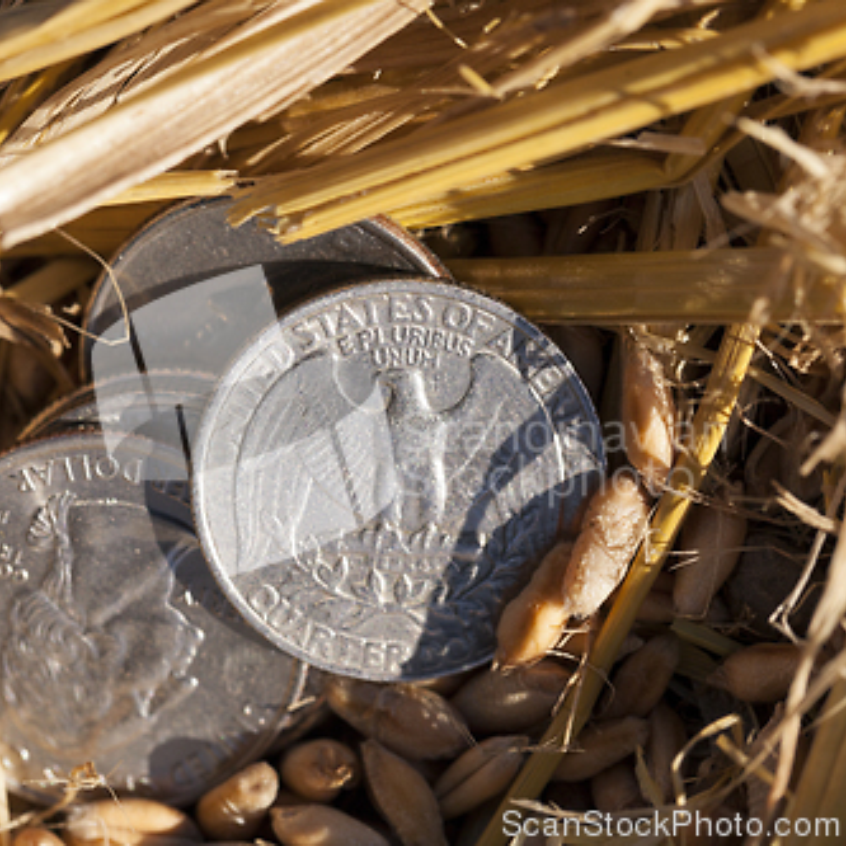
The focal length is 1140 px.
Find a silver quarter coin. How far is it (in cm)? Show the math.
Location: (392, 473)
Opposite edges: (250, 616), (534, 331)
Size in pixels = √((534 - 250)² + (616 - 331)²) = 402 px
Real size ≈ 2.4 cm
Distance = focal length × real size / size in pixels = 1140 × 2.4 / 402 = 6.8 cm
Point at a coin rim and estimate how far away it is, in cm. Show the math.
Location: (268, 336)
Opposite edges: (227, 595), (491, 301)
Size in pixels = √((491 - 227)² + (595 - 301)²) = 395 px
Real size ≈ 2.3 cm
Distance = focal length × real size / size in pixels = 1140 × 2.3 / 395 = 6.6 cm
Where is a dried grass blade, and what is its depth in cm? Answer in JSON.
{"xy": [651, 288], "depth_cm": 6.5}
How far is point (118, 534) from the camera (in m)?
0.07
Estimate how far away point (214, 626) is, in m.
0.07
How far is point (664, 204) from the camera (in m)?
0.07
